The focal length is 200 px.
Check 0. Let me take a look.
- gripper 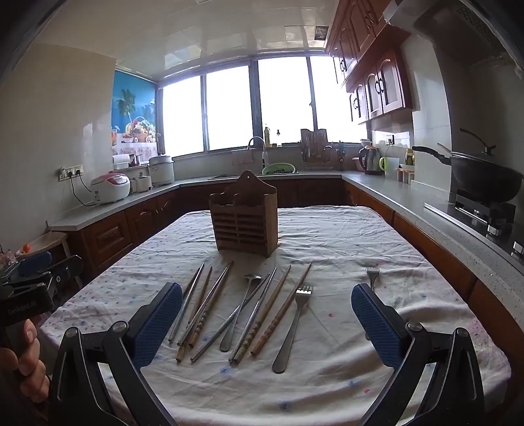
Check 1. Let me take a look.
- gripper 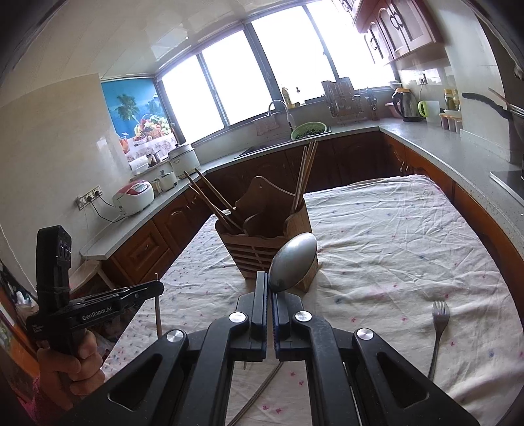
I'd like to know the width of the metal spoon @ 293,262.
2.0 cm.
